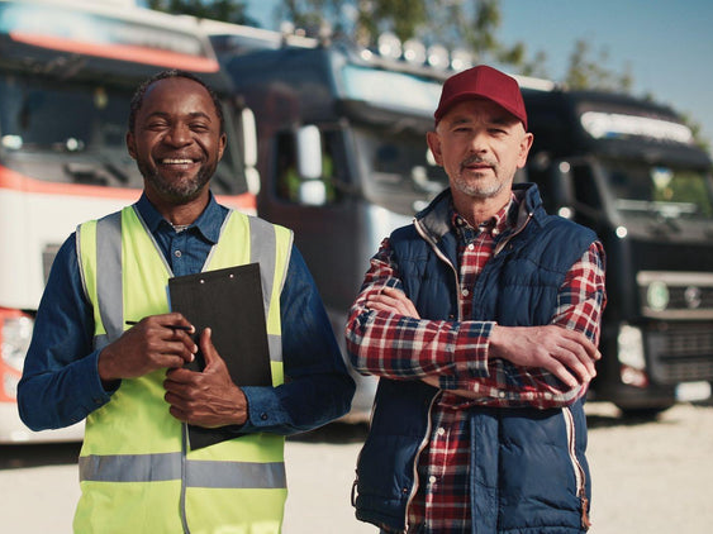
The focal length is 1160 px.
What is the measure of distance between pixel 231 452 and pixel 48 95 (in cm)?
527

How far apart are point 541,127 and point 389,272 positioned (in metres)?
8.37

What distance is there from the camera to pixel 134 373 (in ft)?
7.20

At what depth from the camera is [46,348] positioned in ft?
7.62

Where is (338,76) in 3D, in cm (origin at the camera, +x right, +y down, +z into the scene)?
(-14, -146, 889)

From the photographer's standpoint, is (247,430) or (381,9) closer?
(247,430)

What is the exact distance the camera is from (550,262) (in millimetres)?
2455

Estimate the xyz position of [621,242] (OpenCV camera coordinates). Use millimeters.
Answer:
(2273, -212, 10077)

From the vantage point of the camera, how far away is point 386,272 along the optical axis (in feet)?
8.64

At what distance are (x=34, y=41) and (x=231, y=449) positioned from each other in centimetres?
541

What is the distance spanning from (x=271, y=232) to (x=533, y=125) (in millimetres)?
8576

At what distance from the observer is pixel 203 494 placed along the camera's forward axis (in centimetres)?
232

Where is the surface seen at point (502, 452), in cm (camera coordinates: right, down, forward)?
(29, 38, 237)

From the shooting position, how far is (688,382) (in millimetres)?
10643

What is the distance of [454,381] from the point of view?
239 cm

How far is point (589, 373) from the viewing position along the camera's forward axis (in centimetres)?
237

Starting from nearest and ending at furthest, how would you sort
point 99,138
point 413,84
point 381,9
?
point 99,138 → point 413,84 → point 381,9

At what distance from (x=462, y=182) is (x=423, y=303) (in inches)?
10.9

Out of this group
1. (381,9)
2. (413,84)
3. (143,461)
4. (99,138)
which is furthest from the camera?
(381,9)

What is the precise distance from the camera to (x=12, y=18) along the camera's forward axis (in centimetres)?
713

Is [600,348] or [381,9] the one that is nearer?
[600,348]

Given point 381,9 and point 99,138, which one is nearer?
point 99,138

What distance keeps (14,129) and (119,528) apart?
5.15 m
